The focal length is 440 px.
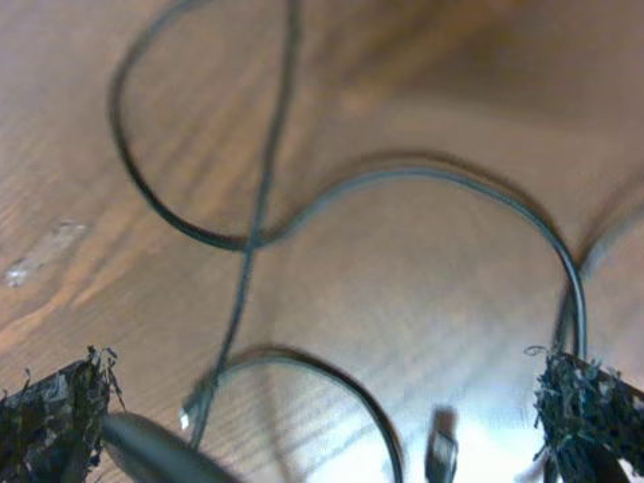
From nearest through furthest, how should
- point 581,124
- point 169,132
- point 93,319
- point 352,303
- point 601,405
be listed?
point 601,405, point 581,124, point 352,303, point 169,132, point 93,319

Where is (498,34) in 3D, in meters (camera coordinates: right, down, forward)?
(0.085, -0.100, 0.211)

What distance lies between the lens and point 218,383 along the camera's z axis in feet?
0.877

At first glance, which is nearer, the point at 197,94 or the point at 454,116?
the point at 454,116

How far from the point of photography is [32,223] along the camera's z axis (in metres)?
0.302

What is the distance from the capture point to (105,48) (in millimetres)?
276

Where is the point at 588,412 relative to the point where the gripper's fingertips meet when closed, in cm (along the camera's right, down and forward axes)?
(4.9, -0.4, -1.7)

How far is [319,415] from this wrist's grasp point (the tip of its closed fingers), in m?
0.168

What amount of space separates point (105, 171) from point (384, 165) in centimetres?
18.3

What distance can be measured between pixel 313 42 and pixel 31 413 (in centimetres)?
22.1

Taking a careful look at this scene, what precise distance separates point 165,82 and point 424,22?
155mm

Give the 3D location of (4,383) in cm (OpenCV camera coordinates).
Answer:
(-23.9, 10.6, 32.0)

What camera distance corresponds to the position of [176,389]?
0.276 metres

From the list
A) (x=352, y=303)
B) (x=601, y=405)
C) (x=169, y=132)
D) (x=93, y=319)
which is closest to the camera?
(x=601, y=405)

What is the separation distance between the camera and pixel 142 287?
279 mm

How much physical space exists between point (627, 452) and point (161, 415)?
0.897ft

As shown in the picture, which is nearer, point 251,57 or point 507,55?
point 507,55

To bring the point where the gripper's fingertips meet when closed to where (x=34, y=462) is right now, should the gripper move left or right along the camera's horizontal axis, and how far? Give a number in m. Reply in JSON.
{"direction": "left", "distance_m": 0.045}

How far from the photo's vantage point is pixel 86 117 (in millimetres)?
283

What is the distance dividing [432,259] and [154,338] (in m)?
0.181

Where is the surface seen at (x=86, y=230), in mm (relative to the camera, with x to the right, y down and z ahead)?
(-159, -8, 289)

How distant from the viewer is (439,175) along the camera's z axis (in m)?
0.223

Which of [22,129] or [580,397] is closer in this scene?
[580,397]

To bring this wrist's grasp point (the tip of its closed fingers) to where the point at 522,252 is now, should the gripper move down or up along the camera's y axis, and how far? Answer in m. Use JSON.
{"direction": "up", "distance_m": 0.029}

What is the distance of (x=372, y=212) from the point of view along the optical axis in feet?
0.767

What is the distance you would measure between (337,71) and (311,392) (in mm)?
179

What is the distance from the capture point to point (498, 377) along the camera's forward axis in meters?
0.221
